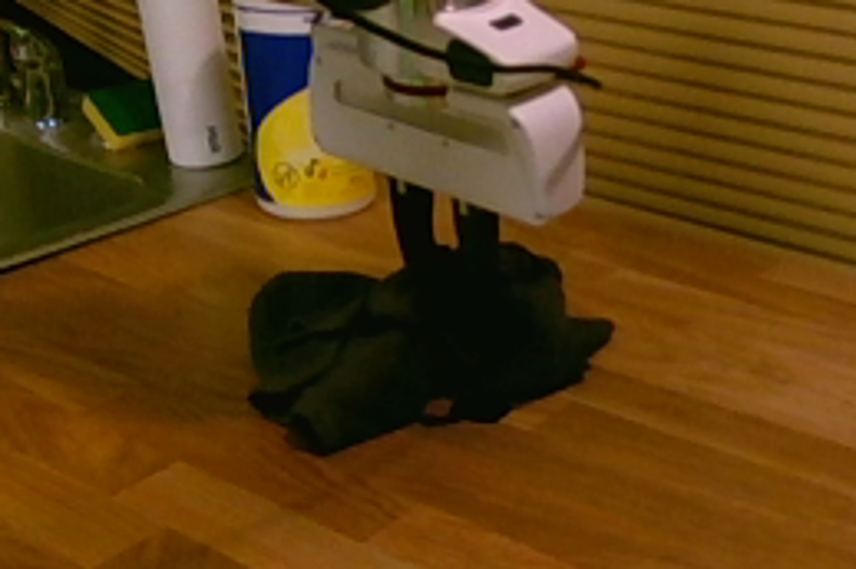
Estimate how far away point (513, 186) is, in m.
0.741
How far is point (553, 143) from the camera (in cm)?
71.7
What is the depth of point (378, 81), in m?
0.775
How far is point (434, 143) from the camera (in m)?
0.768
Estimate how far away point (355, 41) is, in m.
0.790
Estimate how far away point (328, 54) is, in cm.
79.3
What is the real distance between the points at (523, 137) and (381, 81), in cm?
11.7
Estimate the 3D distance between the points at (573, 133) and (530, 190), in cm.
3.9
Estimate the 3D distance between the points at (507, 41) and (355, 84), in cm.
13.3
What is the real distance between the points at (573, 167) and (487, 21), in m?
0.091
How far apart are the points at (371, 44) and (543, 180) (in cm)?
12.3
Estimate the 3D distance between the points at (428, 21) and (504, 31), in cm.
4.1
